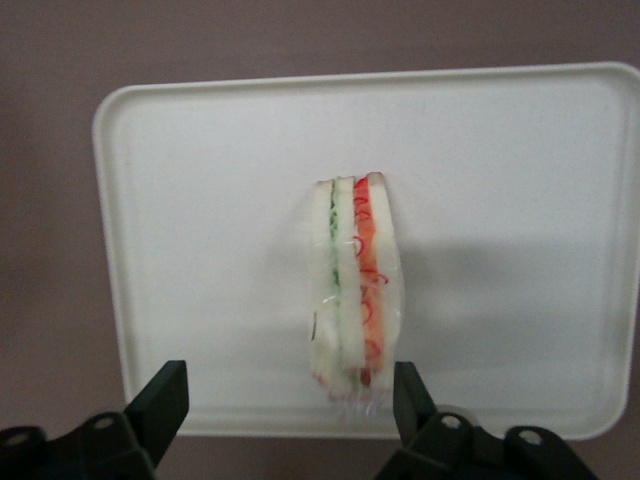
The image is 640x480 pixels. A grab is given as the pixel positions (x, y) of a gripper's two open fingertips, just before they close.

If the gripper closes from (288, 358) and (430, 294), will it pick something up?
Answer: Yes

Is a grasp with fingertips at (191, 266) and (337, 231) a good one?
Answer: No

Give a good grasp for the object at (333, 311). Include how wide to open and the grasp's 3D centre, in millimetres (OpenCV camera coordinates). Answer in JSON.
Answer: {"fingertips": [[291, 288], [420, 279]], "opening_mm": 71, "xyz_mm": [18, 22, 215]}

